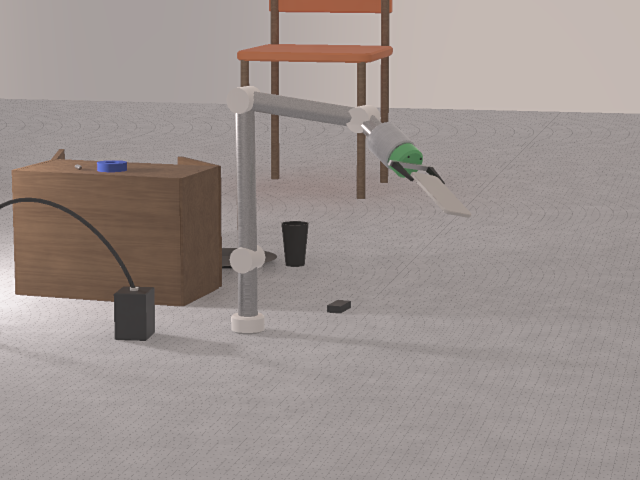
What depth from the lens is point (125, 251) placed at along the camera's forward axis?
12.975ft

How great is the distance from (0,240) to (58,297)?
2.685ft

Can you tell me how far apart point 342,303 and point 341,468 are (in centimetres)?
117.2

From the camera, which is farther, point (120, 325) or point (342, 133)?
point (342, 133)

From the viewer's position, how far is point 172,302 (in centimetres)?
393.9

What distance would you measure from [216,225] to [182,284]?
0.747ft

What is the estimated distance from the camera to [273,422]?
3.00 meters

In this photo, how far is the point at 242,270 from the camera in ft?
11.95

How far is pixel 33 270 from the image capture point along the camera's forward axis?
403.6 cm

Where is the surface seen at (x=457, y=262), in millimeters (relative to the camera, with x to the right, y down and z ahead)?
(351, 57, 4472)

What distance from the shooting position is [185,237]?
3.92 m

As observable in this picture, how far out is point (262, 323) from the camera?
3672 mm

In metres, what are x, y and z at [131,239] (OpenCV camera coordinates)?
(-0.424, -0.001, 3.945)

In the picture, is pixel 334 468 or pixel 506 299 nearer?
pixel 334 468

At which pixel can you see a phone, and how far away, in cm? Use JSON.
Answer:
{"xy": [441, 195], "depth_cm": 341.3}

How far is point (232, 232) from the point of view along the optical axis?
16.148 feet

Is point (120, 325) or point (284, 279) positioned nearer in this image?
point (120, 325)

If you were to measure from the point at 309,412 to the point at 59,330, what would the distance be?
0.83 m
